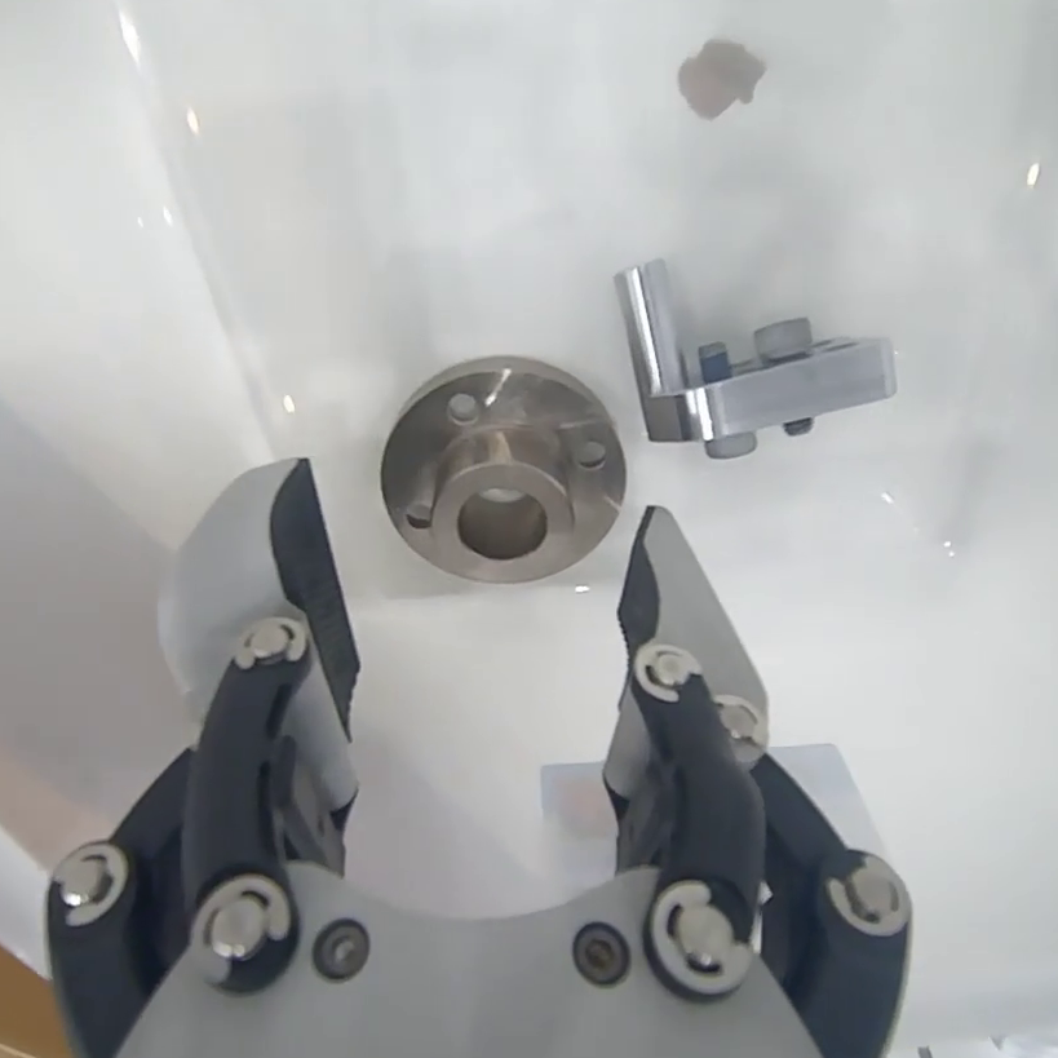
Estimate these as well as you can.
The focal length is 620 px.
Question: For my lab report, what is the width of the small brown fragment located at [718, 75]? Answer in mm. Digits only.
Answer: 12

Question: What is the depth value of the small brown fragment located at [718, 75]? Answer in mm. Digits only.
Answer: 99

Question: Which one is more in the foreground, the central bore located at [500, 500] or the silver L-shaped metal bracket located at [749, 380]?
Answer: silver L-shaped metal bracket

